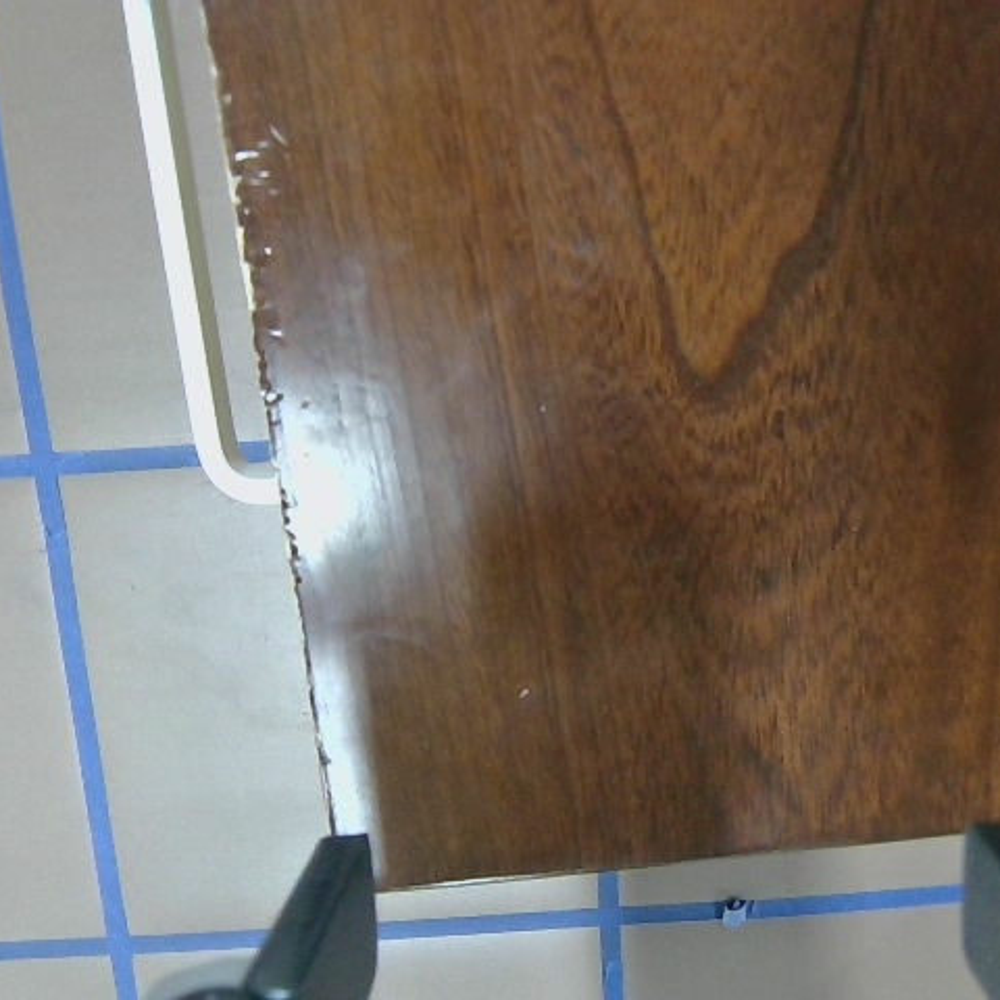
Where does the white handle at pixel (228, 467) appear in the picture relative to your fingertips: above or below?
above
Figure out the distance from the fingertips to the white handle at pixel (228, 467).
17.4 centimetres
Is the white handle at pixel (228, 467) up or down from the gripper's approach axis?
up
